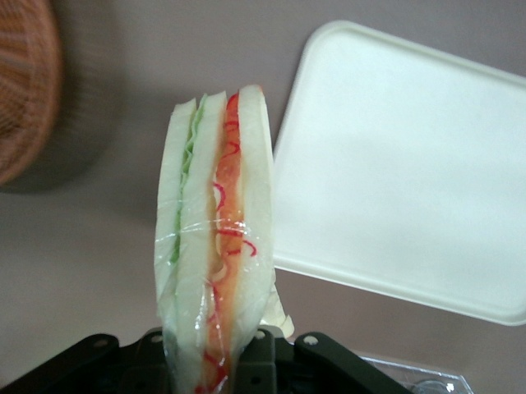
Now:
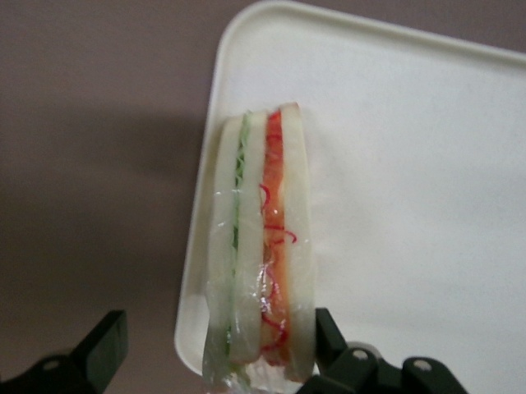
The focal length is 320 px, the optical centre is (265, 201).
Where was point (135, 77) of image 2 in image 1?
[249, 65]
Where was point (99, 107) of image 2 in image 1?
[222, 83]
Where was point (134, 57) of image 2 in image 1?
[250, 51]
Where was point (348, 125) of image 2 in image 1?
[382, 107]
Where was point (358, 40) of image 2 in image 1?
[395, 53]
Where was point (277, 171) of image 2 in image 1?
moved
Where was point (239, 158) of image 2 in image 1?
moved
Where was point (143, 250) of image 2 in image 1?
hidden
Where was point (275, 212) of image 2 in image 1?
moved
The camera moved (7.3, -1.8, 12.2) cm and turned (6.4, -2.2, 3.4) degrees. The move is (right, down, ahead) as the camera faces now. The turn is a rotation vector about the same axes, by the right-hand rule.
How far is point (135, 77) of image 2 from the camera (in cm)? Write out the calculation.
In image 1: (249, 65)
Lens distortion: small
Without the rotation = (249, 65) rotated by (-6.4, 2.2, -3.4) degrees = (255, 106)
Shift in x = 255 − 135 = 120 px
Pixels from centre = 255 − 265 = -10 px
Depth = (focal length × move right − pixels from centre × move ahead) / shift = (320 × 7.3 − (-10) × 12.2) / 120 = (2336 − (-122)) / 120 = 2458 / 120 = 20.5 cm
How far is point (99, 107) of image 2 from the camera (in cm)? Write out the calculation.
In image 1: (222, 83)
Lens distortion: small
Without the rotation = (222, 83) rotated by (-6.4, 2.2, -3.4) degrees = (230, 125)
Shift in x = 230 − 99 = 131 px
Pixels from centre = 230 − 265 = -35 px
Depth = (focal length × move right − pixels from centre × move ahead) / shift = (320 × 7.3 − (-35) × 12.2) / 131 = (2336 − (-427)) / 131 = 2763 / 131 = 21.1 cm
